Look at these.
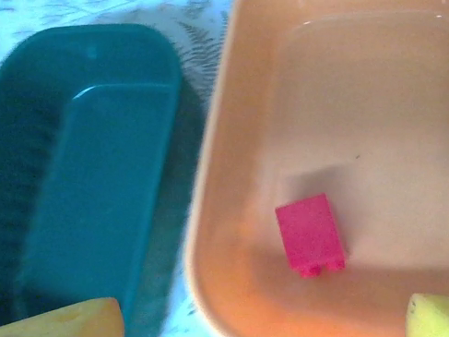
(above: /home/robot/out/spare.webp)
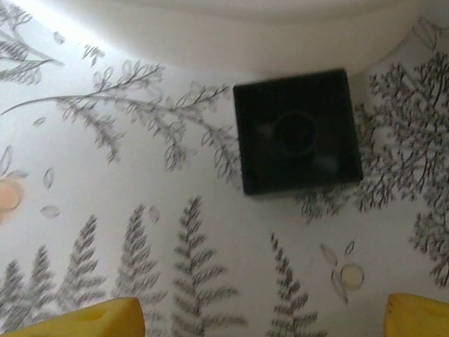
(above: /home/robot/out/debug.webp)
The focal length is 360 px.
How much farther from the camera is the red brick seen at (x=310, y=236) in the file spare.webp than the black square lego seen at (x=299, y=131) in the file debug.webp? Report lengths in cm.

10.9 cm

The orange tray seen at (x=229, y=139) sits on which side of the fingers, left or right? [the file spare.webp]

Left

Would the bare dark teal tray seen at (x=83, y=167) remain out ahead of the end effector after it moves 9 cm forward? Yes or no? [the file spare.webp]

Yes

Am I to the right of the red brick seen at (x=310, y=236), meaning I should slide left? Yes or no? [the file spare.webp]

No

